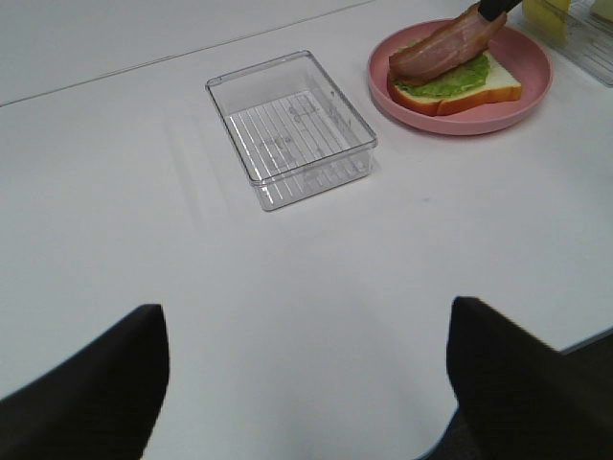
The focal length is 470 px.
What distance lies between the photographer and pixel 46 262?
0.460 metres

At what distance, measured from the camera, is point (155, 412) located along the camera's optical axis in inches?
4.39

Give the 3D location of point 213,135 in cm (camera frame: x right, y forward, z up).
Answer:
(-10.9, 56.4, 8.7)

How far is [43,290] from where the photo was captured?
43.9 cm

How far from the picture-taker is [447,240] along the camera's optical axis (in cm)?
43.5

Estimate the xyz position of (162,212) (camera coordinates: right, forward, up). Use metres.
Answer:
(-0.147, 0.489, -0.003)

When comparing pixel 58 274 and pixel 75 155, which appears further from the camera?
pixel 75 155

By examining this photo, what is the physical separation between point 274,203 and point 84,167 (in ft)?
0.776

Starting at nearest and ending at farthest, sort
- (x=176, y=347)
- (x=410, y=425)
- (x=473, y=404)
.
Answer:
1. (x=473, y=404)
2. (x=410, y=425)
3. (x=176, y=347)

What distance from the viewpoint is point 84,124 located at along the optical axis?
601mm

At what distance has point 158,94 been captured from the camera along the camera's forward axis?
24.74 inches

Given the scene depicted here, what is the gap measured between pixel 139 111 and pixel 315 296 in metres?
0.358

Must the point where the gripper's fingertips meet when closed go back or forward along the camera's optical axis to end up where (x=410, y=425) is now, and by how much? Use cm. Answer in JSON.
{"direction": "forward", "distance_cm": 21.4}

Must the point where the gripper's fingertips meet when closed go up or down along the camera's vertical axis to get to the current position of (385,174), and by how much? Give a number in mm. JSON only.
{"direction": "up", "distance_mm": 68}

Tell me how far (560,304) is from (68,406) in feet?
1.301

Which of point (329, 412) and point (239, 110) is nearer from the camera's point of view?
point (329, 412)

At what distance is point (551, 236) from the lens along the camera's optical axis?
1.403 feet

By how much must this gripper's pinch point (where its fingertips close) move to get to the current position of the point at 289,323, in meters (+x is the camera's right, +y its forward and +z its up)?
(-0.012, 0.273, -0.064)

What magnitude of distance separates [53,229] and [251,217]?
0.204 m

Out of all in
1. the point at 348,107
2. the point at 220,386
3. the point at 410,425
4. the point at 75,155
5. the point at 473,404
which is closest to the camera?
the point at 473,404

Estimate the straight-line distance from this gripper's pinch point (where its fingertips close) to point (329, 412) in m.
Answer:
0.253

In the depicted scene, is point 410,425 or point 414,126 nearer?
point 410,425

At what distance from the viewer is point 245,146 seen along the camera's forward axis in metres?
0.546

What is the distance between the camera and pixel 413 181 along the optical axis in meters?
0.487

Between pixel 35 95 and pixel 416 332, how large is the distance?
0.591 meters

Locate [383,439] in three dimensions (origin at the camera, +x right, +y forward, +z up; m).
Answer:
(0.055, 0.330, -0.159)

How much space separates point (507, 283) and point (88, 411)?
383 millimetres
